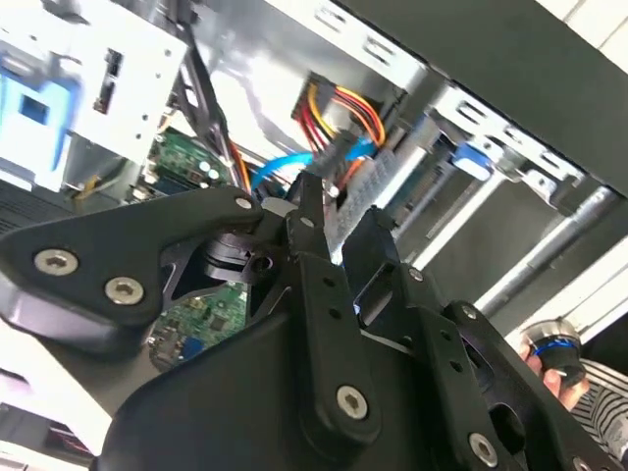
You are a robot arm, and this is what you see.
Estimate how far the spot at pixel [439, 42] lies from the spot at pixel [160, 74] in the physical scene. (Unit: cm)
11 centimeters
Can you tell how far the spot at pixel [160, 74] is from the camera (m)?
0.16 meters
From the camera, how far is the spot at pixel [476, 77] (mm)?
150 millimeters
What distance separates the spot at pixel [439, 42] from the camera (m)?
0.14 meters
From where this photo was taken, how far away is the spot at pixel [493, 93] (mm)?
153 millimeters
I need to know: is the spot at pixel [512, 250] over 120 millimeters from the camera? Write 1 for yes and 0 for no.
1
